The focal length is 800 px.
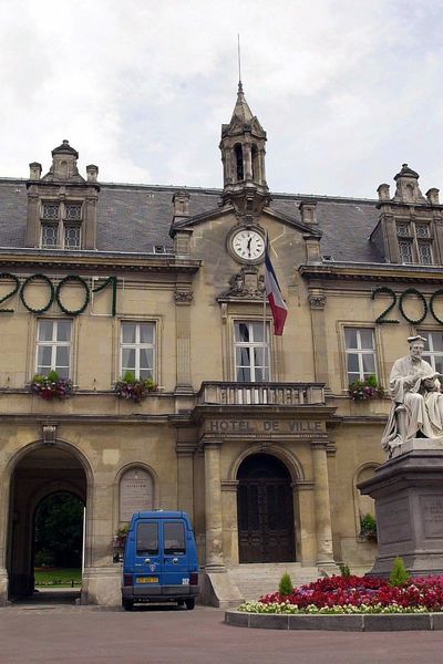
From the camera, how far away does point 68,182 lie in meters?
30.1

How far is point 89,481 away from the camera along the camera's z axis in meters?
26.3

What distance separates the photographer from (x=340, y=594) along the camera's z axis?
1273cm

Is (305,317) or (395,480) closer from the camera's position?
(395,480)

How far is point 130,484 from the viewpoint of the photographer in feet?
87.6

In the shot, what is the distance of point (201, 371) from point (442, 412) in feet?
40.8

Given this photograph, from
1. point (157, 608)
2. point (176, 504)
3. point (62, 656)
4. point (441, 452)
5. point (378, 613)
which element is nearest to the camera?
point (62, 656)

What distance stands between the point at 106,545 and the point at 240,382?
6772 mm

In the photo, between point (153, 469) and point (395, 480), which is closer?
point (395, 480)

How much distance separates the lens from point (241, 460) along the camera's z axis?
2552cm

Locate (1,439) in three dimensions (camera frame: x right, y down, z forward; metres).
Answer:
(-7.23, 3.55, 26.27)

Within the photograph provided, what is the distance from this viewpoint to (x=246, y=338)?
28797mm

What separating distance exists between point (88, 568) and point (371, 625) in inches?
614

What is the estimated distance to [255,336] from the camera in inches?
1135

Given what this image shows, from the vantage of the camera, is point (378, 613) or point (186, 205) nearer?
point (378, 613)

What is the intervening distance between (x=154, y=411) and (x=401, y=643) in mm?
17944

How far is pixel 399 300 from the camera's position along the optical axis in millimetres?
30109

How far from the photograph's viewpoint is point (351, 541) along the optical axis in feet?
88.2

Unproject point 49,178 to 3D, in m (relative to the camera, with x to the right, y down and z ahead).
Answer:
(-6.53, -5.81, 30.25)

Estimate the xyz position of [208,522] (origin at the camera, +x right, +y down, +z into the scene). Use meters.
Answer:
(-0.39, 5.89, 24.62)

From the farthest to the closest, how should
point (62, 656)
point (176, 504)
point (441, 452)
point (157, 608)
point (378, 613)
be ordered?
point (176, 504)
point (157, 608)
point (441, 452)
point (378, 613)
point (62, 656)

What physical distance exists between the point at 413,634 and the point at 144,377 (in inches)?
706

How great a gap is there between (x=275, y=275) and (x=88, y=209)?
760 cm
